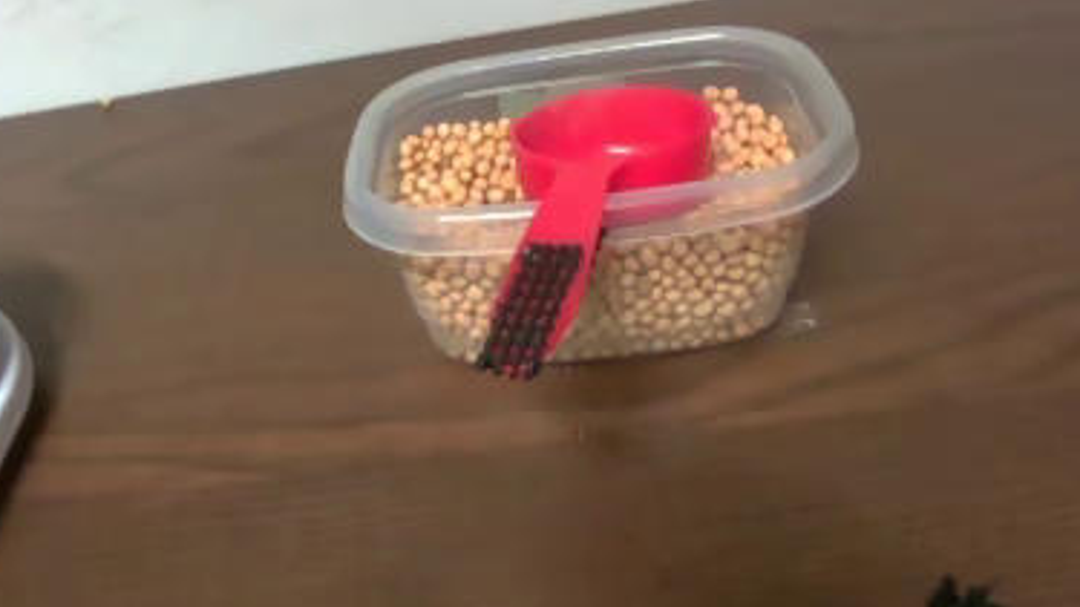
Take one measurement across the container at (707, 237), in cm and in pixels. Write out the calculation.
True size: about 14.8 cm
Edge pixels: (355, 230), (852, 168)
Size in pixels = sqrt((852 - 355)^2 + (230 - 168)^2) = 501 px
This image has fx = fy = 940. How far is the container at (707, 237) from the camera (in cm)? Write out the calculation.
Depth = focal length * true size / size in pixels = 940 * 14.8 / 501 = 27.8 cm
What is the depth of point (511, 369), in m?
0.216
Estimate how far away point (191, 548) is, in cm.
29.5
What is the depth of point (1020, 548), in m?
0.242
